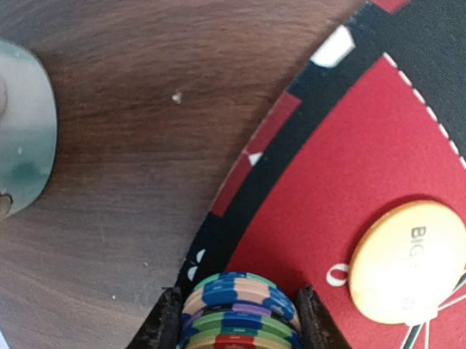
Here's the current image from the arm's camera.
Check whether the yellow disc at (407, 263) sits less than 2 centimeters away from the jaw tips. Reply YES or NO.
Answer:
NO
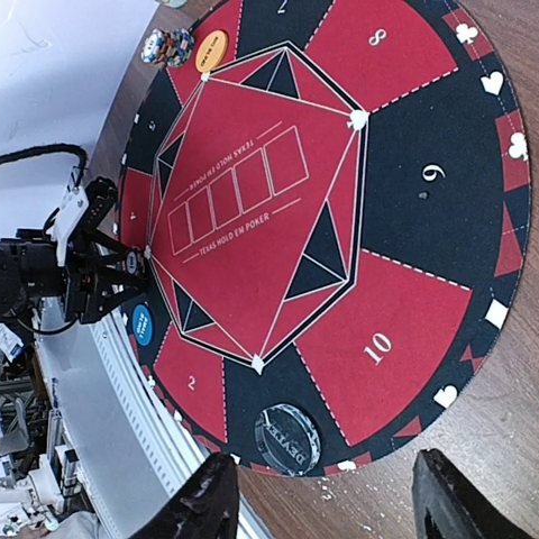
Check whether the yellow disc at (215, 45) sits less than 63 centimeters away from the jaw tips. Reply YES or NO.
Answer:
YES
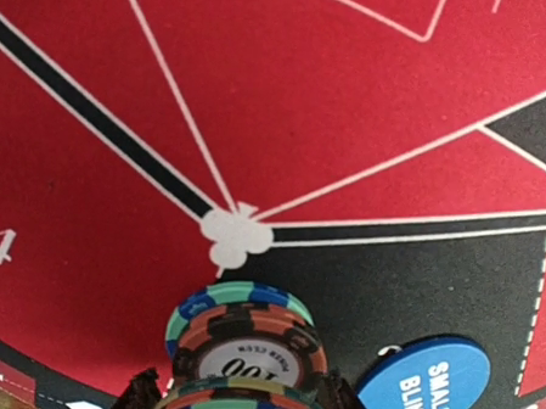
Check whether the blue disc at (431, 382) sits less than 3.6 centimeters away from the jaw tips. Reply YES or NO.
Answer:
NO
